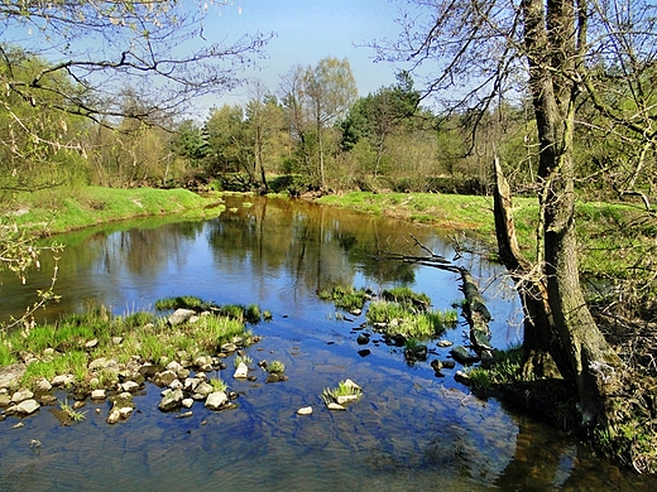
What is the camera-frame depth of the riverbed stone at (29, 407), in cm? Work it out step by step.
Opposite edges: (17, 408), (40, 405)
Actual span across the view: about 31.9 cm
Span in pixels = sqrt((40 - 17)^2 + (408 - 405)^2) = 23 px
Focal length: about 480 px
Distance = focal length * actual span / span in pixels = 480 * 31.9 / 23 = 665.7 cm
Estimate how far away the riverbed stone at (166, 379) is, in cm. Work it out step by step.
Opposite edges: (154, 378), (176, 378)
Actual span across the view: about 37.2 cm
Span in pixels = 176 - 154 = 22 px
Distance = focal length * actual span / span in pixels = 480 * 37.2 / 22 = 811.6 cm
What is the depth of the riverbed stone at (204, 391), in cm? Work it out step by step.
Opposite edges: (194, 399), (209, 384)
Actual span across the view: about 33.3 cm
Span in pixels = sqrt((209 - 194)^2 + (399 - 384)^2) = 21 px
Distance = focal length * actual span / span in pixels = 480 * 33.3 / 21 = 761.1 cm
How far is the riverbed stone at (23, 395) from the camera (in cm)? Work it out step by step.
Opposite edges: (10, 400), (33, 392)
Actual span across the view: about 34.8 cm
Span in pixels = sqrt((33 - 10)^2 + (400 - 392)^2) = 24 px
Distance = focal length * actual span / span in pixels = 480 * 34.8 / 24 = 696.0 cm
